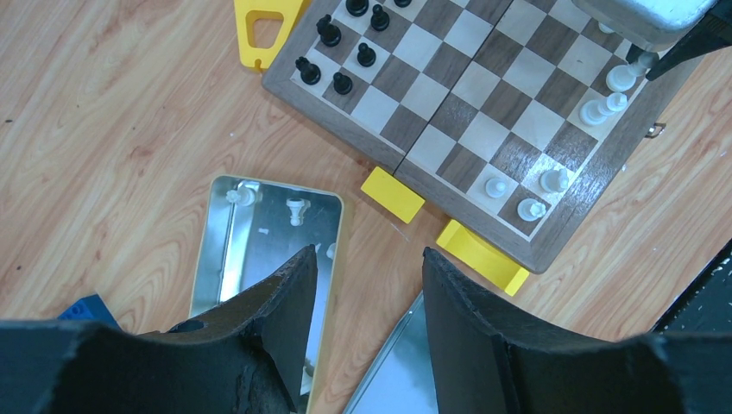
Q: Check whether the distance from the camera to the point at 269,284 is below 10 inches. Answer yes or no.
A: Yes
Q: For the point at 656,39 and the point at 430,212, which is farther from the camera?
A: My answer is the point at 430,212.
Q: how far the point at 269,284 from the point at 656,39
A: Straight line: 5.6 inches.
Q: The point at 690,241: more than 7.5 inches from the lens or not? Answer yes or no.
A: Yes
